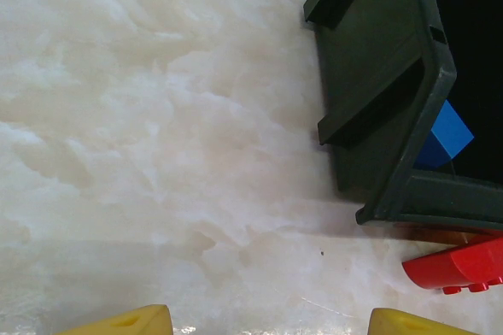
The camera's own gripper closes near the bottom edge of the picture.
**Question:** If the hand keeps moving straight where it points, how far until the fingertips are level with the black bin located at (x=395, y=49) in centimetres?
**Answer:** 8.2

**Question:** In the image from the wrist camera, what shift lines the gripper up on the black bin in centimetres?
**Answer:** right: 5.1 and up: 6.8

